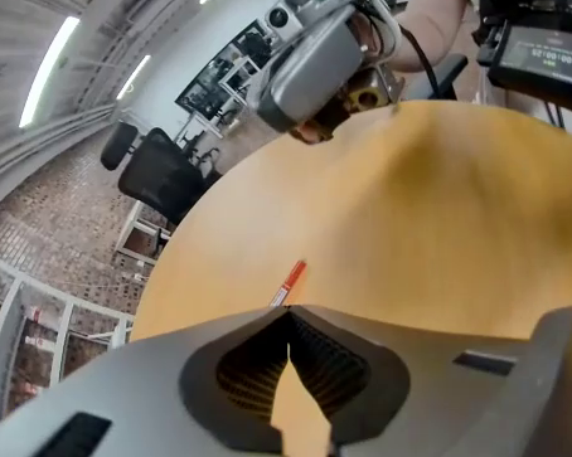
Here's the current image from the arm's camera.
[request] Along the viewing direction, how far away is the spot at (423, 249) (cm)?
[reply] 13.2 centimeters
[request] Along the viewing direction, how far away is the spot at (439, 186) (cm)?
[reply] 14.0 centimeters
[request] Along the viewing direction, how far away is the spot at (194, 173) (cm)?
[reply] 116.2 centimeters
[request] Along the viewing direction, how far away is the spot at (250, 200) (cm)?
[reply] 31.2 centimeters
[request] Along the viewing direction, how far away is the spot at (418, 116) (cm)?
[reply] 18.0 centimeters
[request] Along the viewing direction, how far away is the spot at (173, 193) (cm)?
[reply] 118.6 centimeters
